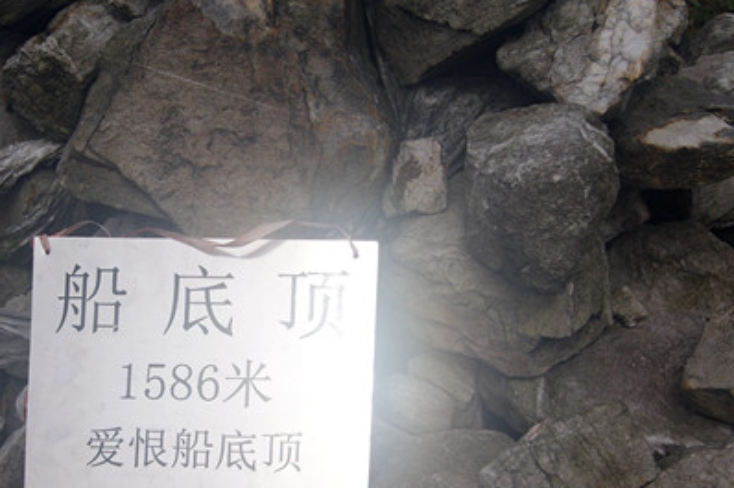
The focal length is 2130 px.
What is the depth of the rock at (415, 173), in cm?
254.0
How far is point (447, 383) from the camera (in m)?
2.53
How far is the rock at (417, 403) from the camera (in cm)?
251.0
